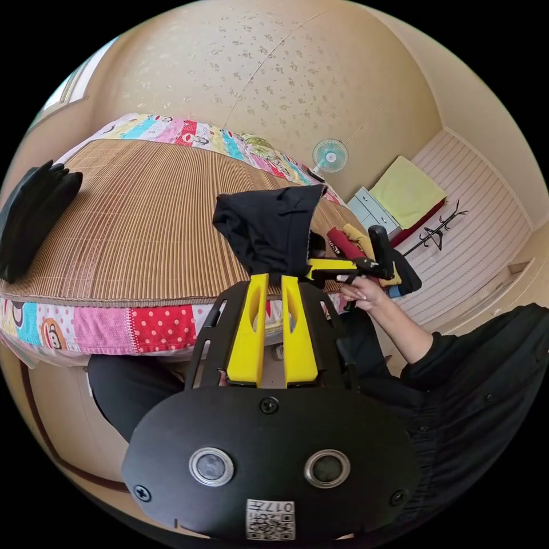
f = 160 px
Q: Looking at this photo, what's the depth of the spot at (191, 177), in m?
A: 0.50 m.
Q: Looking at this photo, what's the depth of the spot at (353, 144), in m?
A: 1.56 m.
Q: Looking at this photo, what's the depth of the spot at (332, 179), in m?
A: 2.05 m.
